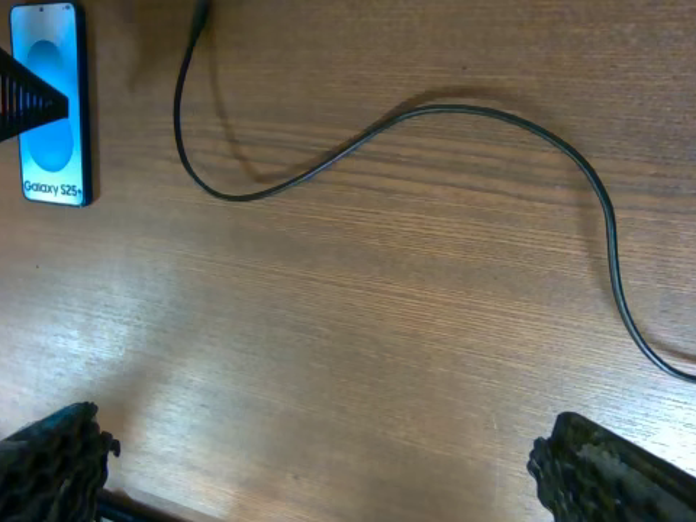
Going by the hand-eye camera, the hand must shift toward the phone up.
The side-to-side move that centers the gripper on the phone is 228 mm left.
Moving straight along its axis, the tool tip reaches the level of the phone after 345 mm.
